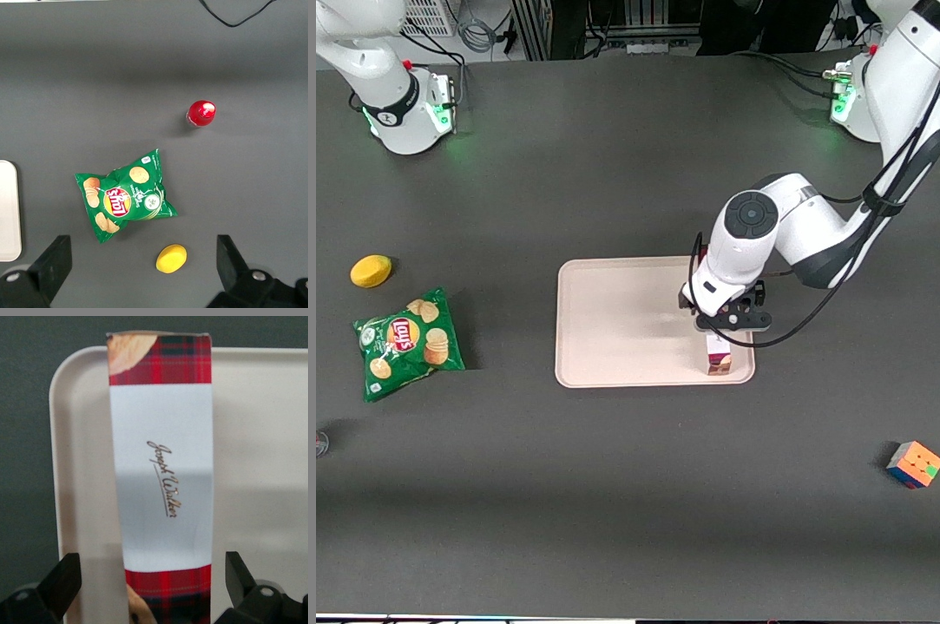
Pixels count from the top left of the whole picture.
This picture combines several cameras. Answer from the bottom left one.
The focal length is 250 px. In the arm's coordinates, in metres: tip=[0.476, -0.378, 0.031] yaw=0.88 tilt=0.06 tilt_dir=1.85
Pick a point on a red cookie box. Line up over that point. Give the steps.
Red cookie box: pixel (161, 477)
Where the gripper would land: (150, 553)
Offset right in the picture ≈ 0.007 m
Offset up in the picture ≈ 0.058 m
Picture right, in the arm's axes = (cos(yaw), sin(yaw)) = (cos(0.88), sin(0.88)) = (0.637, 0.771)
Picture up, in the arm's axes = (-sin(yaw), cos(yaw)) = (-0.771, 0.637)
Move = offset right · picture right + offset up · picture up = 0.007 · (0.637, 0.771) + 0.058 · (-0.771, 0.637) = (-0.040, 0.042) m
Target = tip + move = (0.476, -0.378) + (-0.040, 0.042) = (0.436, -0.336) m
Distance to move = √((-0.040)² + 0.042²) = 0.058 m
Lined up before moving (within 0.02 m)? 0.058 ≥ 0.02, so no
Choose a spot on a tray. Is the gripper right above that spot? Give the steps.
Tray: pixel (296, 477)
Where the gripper would land: (150, 553)
Offset right in the picture ≈ 0.108 m
Offset up in the picture ≈ 0.045 m
Picture right, in the arm's axes = (cos(yaw), sin(yaw)) = (cos(0.88), sin(0.88)) = (0.637, 0.771)
Picture up, in the arm's axes = (-sin(yaw), cos(yaw)) = (-0.771, 0.637)
Move = offset right · picture right + offset up · picture up = 0.108 · (0.637, 0.771) + 0.045 · (-0.771, 0.637) = (0.034, 0.112) m
Target = tip + move = (0.476, -0.378) + (0.034, 0.112) = (0.510, -0.266) m
Distance to move = √(0.034² + 0.112²) = 0.117 m
Lined up (within 0.02 m)? 0.117 ≥ 0.02, so no
